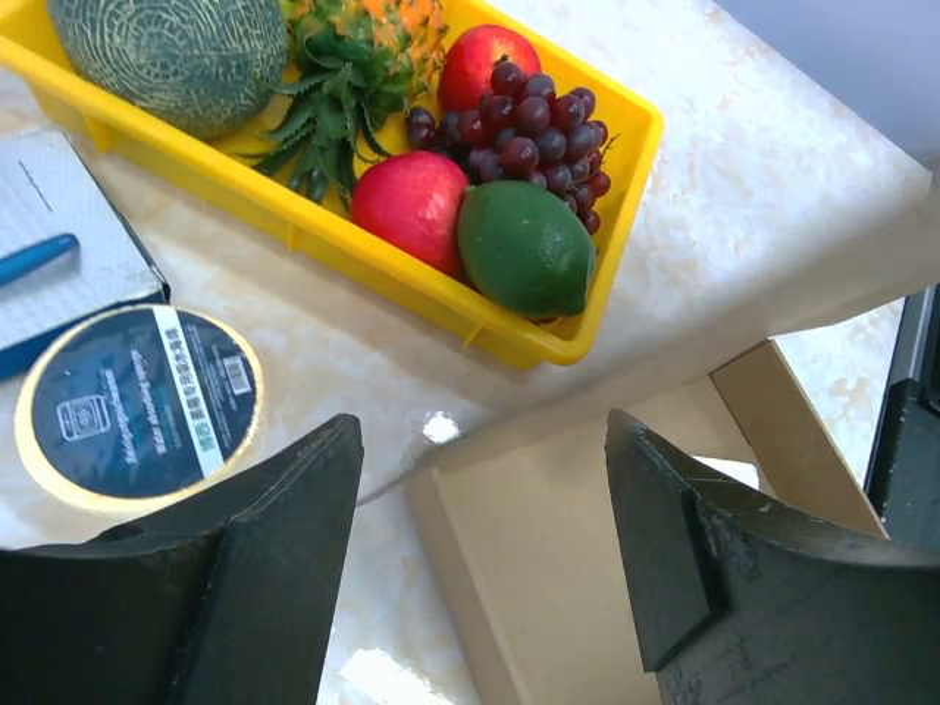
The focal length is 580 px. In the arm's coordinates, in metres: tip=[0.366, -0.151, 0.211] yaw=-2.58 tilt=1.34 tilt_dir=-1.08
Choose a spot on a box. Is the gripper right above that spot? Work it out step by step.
Box: pixel (510, 503)
Where the gripper would land: (383, 537)
Gap right in the picture ≈ 0.076 m
Gap up in the picture ≈ 0.024 m
Picture right, in the arm's axes = (cos(yaw), sin(yaw)) = (cos(-2.58), sin(-2.58)) = (-0.846, -0.533)
Picture up, in the arm's axes = (-sin(yaw), cos(yaw)) = (0.533, -0.846)
Move = gap right × picture right + gap up × picture up = 0.076 × (-0.846, -0.533) + 0.024 × (0.533, -0.846) = (-0.052, -0.061) m
Target = tip + move = (0.366, -0.151) + (-0.052, -0.061) = (0.314, -0.212) m
Length of the move = √((-0.052)² + (-0.061)²) = 0.080 m
Lined up (within 0.02 m)? 0.080 ≥ 0.02, so no
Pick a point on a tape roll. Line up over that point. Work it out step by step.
Tape roll: pixel (138, 407)
Where the gripper would land: (383, 537)
Gap right in the picture ≈ -0.125 m
Gap up in the picture ≈ 0.046 m
Picture right, in the arm's axes = (cos(yaw), sin(yaw)) = (cos(-2.58), sin(-2.58)) = (-0.846, -0.533)
Picture up, in the arm's axes = (-sin(yaw), cos(yaw)) = (0.533, -0.846)
Move = gap right × picture right + gap up × picture up = -0.125 × (-0.846, -0.533) + 0.046 × (0.533, -0.846) = (0.130, 0.028) m
Target = tip + move = (0.366, -0.151) + (0.130, 0.028) = (0.496, -0.123) m
Length of the move = √(0.130² + 0.028²) = 0.133 m
Lined up before moving (within 0.02 m)? 0.133 ≥ 0.02, so no
